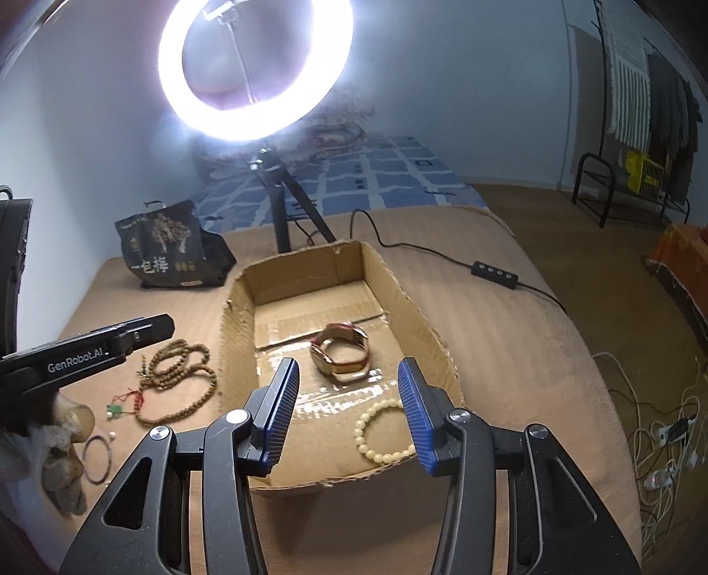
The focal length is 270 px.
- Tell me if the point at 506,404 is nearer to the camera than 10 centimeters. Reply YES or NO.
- NO
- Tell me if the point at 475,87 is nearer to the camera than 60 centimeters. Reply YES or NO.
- NO
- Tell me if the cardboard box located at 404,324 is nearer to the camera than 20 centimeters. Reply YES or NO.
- NO
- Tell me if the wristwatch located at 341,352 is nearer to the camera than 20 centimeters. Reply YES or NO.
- NO
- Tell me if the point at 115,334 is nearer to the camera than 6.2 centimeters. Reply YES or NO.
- NO
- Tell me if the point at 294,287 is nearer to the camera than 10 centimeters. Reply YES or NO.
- NO
